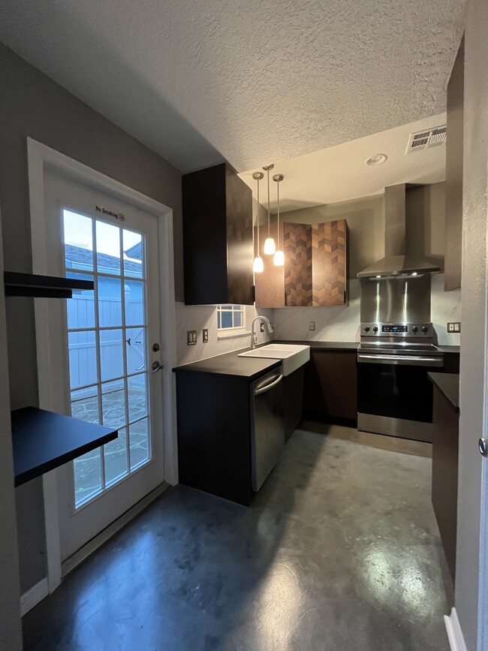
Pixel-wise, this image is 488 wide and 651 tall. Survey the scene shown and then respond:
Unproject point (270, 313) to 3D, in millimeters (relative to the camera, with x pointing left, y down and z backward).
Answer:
(-393, -177, -3760)

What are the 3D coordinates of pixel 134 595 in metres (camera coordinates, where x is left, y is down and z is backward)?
(0.51, 1.27, -1.20)

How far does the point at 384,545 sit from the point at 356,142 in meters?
2.75

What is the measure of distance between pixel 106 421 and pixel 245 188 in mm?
2124

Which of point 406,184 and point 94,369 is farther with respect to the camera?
point 406,184

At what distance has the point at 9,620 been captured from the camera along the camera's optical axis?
59 cm

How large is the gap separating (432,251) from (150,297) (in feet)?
10.1

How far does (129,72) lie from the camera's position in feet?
4.05

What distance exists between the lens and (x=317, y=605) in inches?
45.3

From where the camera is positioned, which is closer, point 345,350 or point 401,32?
point 401,32

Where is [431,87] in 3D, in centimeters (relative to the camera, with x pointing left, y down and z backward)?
(-97, -123, -132)

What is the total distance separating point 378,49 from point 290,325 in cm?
285

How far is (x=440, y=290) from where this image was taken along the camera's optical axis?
286 centimetres

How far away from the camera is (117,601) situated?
117 centimetres

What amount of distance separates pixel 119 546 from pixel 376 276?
10.4ft

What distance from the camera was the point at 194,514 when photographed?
1.69m

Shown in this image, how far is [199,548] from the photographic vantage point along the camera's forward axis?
144cm

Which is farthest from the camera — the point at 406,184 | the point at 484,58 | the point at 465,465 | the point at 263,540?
the point at 406,184

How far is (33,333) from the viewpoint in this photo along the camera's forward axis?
1.19 m

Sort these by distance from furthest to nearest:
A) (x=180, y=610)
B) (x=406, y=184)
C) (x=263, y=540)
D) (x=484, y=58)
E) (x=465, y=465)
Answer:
(x=406, y=184) > (x=263, y=540) > (x=180, y=610) > (x=465, y=465) > (x=484, y=58)

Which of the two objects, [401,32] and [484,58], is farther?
[401,32]

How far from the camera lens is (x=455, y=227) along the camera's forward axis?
1185mm

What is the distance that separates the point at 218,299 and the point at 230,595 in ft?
5.47
